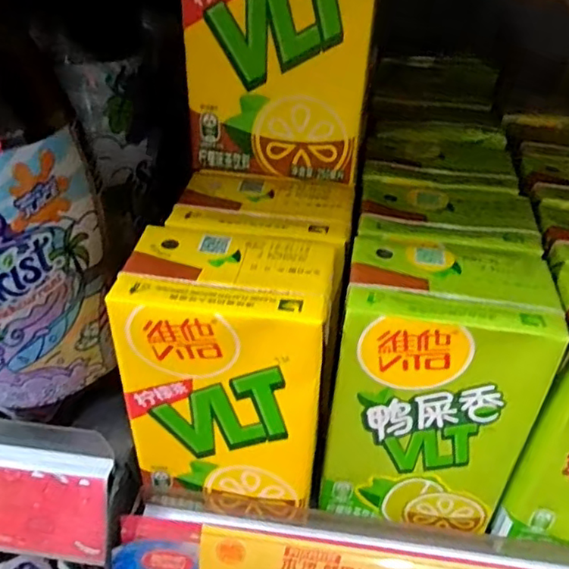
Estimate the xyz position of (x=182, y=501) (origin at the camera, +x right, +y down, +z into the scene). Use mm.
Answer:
(-39, 84, 224)

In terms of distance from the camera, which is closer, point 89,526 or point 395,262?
point 395,262

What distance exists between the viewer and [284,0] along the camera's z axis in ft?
0.622

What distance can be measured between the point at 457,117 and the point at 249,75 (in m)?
0.137

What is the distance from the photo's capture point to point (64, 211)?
178 mm

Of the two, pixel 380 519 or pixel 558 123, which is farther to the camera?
pixel 558 123

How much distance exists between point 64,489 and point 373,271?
0.139 metres

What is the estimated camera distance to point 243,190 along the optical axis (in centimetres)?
21.9

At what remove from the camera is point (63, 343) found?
0.199m

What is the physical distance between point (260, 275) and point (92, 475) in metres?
0.101

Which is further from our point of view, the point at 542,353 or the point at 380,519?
the point at 380,519

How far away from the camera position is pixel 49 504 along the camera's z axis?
0.706 feet

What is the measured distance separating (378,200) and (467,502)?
11.6cm

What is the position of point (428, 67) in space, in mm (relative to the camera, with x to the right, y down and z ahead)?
(90, -136, 361)

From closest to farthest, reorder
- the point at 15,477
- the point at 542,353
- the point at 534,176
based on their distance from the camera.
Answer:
1. the point at 542,353
2. the point at 15,477
3. the point at 534,176

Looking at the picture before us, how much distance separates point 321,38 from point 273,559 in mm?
188

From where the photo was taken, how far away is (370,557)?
0.702 ft

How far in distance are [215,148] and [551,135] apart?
0.532 ft

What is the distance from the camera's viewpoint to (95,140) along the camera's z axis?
21.9 centimetres

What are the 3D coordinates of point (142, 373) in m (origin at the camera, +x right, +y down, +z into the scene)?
(-0.045, 0.028, 0.184)

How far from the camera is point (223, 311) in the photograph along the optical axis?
16.3cm

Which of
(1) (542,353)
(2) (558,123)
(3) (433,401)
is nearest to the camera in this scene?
(1) (542,353)

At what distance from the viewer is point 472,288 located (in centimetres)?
17.4
